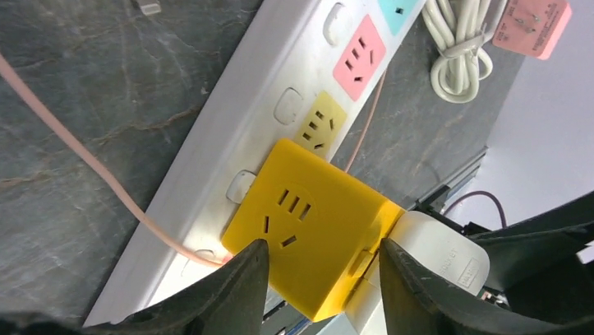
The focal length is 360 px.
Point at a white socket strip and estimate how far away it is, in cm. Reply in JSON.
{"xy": [293, 44], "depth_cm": 14.4}
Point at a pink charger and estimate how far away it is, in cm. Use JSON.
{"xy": [535, 20], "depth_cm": 39.4}
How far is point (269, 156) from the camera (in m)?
0.161
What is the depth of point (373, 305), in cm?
15.7
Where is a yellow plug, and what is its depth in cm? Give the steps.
Location: (322, 218)
Opposite edges: (246, 195), (364, 268)
Apparent size = sqrt((364 - 246)^2 + (268 - 195)^2) = 139 px
True size: about 6.2 cm
Distance from the camera = focal length * true size / apparent size = 360 * 6.2 / 139 = 16.1 cm
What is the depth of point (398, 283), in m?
0.108
